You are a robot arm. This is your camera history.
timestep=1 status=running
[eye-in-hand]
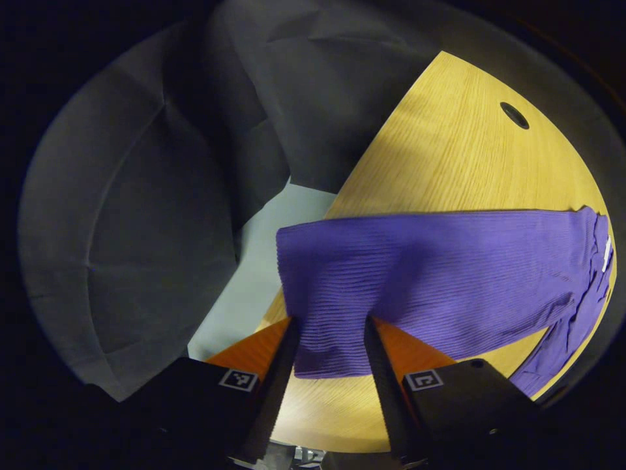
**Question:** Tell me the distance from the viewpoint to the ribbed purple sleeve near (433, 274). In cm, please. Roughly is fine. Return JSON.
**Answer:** {"estimate_cm": 12}

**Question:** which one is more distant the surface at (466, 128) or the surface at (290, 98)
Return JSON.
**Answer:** {"estimate": "surface at (290, 98)"}

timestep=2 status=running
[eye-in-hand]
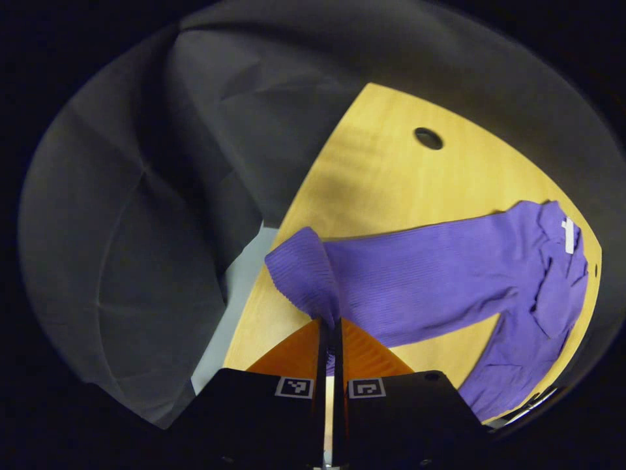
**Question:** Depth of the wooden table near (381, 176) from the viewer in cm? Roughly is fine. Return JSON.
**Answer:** {"estimate_cm": 22}

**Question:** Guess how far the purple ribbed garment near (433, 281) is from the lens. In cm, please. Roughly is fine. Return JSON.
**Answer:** {"estimate_cm": 18}

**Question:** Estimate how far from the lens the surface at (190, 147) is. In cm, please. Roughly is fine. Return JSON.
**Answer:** {"estimate_cm": 50}

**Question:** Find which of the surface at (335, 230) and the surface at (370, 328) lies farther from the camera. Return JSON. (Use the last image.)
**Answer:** {"estimate": "surface at (335, 230)"}

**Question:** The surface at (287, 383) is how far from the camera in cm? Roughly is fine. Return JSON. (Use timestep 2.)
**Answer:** {"estimate_cm": 6}

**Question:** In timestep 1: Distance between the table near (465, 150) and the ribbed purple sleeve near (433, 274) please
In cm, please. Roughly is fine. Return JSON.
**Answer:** {"estimate_cm": 12}

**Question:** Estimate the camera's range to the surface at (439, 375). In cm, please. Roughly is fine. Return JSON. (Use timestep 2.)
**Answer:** {"estimate_cm": 5}

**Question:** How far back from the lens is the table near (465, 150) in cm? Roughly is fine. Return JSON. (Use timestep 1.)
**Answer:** {"estimate_cm": 12}

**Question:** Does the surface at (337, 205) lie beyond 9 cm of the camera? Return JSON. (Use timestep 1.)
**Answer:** {"estimate": true}

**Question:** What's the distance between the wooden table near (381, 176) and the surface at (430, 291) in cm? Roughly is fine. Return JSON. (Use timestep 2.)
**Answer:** {"estimate_cm": 15}

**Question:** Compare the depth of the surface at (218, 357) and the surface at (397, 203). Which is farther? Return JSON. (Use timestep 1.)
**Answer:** {"estimate": "surface at (397, 203)"}

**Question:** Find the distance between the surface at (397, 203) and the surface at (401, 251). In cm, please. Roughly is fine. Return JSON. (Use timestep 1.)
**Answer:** {"estimate_cm": 4}

